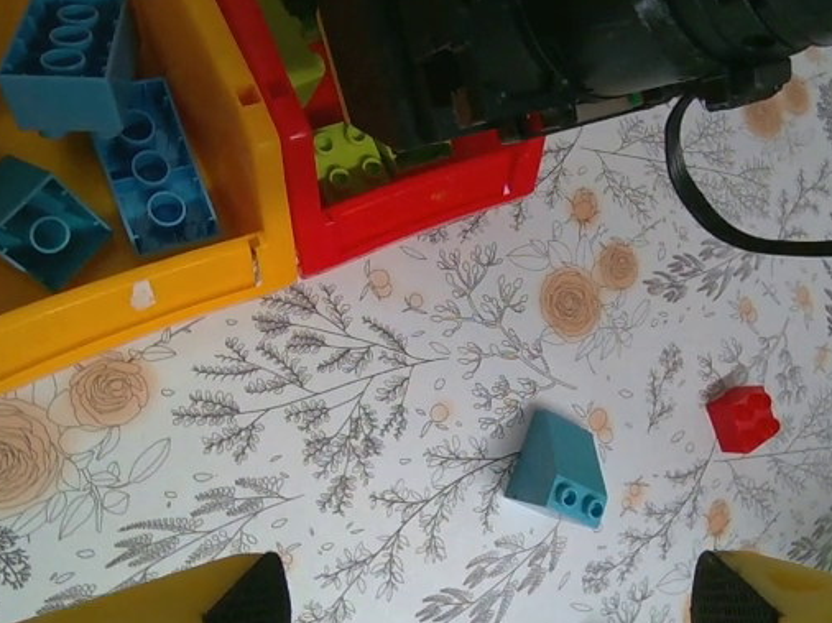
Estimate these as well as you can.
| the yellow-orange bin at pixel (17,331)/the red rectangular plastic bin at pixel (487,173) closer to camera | The yellow-orange bin |
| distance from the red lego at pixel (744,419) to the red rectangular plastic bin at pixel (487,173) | 21 centimetres |
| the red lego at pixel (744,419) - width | 3 centimetres |
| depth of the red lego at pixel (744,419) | 37 centimetres |
